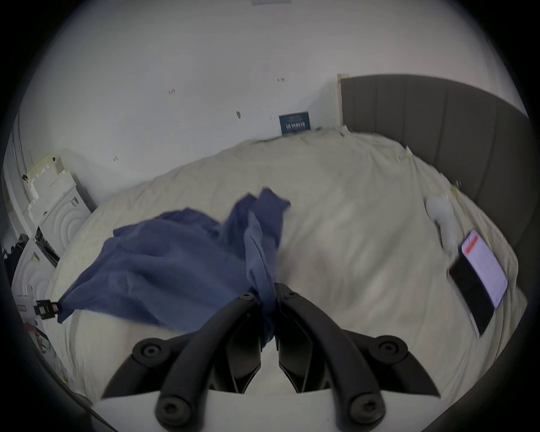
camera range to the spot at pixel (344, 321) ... 150mm
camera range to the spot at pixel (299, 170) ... 422mm
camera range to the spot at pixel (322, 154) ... 473mm
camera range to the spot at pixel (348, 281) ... 184mm
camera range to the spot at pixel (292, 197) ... 336mm
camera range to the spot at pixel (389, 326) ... 126mm
